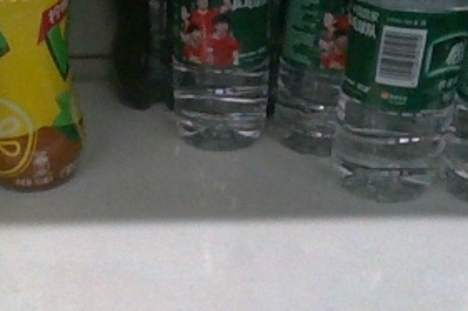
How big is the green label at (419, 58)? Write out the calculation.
True span ≈ 5.8 cm
Edges: (349, 53), (460, 62)
Span in the image = √((460 - 349)² + (62 - 53)²) = 111 px
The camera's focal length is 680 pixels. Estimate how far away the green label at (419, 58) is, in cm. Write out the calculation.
Distance from the camera = focal length × true span / span in the image = 680 × 5.8 / 111 = 35.5 cm
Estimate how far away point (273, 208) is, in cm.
39.9
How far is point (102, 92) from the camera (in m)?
0.541
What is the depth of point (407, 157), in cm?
38.9
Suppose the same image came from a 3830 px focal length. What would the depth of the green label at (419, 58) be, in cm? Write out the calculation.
Distance from the camera = focal length × true span / span in the image = 3830 × 5.8 / 111 = 200.1 cm
